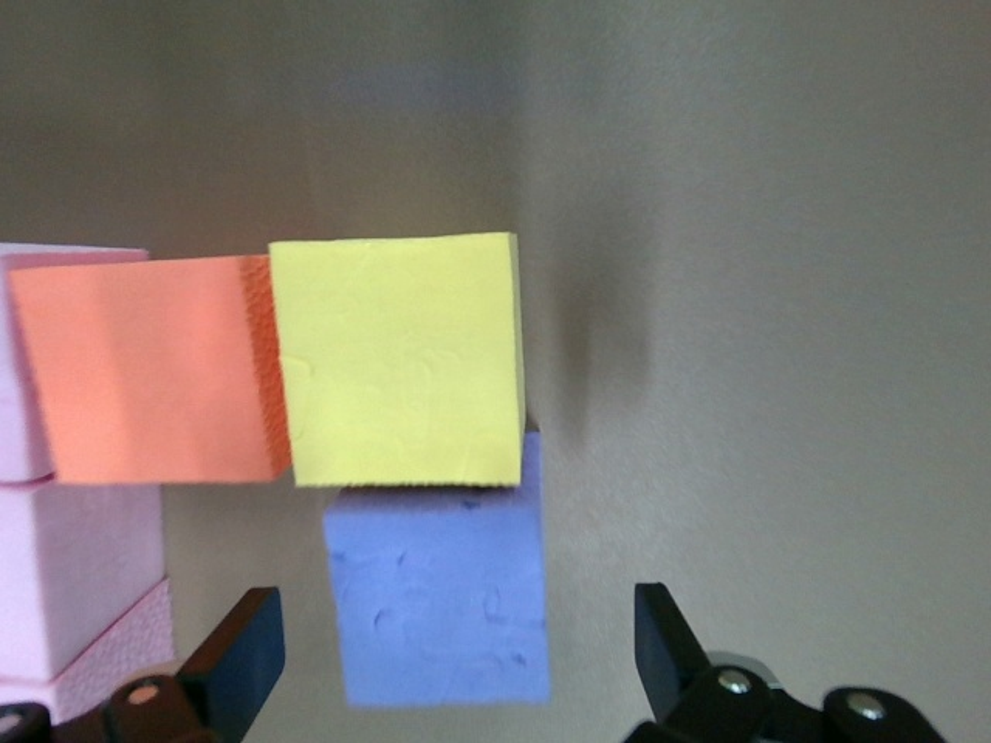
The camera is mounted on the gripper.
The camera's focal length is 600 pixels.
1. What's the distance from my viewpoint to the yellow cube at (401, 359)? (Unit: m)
Somewhere near 0.150m.
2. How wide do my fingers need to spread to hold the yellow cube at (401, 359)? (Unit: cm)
Just about 6.2cm.
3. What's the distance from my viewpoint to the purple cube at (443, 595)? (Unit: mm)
Maybe 158mm.
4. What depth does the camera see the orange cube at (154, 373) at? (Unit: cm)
15.4cm, roughly.
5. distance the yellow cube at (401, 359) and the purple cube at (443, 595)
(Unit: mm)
Straight line: 63mm.
